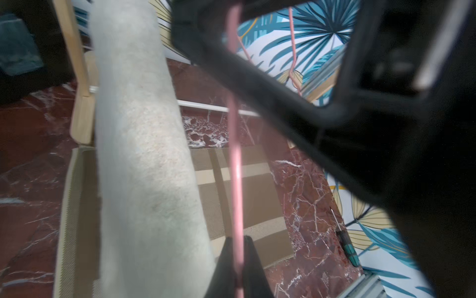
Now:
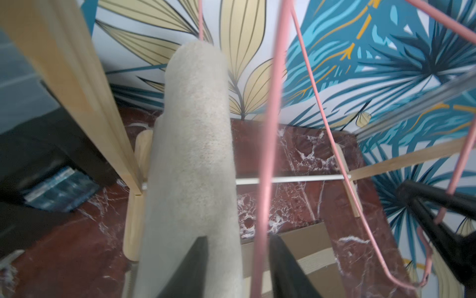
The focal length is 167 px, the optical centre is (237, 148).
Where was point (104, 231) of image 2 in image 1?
[50, 120]
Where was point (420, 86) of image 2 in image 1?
[329, 44]
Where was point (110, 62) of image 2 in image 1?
out of view
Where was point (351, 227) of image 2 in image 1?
[286, 155]
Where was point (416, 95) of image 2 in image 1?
[329, 53]
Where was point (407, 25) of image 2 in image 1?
out of view
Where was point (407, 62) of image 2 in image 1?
[313, 18]
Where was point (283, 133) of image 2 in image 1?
hidden
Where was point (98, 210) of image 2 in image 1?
[43, 103]
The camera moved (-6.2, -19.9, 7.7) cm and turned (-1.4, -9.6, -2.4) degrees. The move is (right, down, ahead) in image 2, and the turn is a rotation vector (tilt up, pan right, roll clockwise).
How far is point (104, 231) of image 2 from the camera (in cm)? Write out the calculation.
Same point in image 1: (50, 120)
Lens distortion: small, but non-square pixels can throw off triangulation
Estimated depth ~ 27.8 cm
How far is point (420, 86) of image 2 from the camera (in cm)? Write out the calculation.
Same point in image 1: (329, 44)
Lens distortion: small, but non-square pixels can throw off triangulation
Estimated depth ~ 48.4 cm
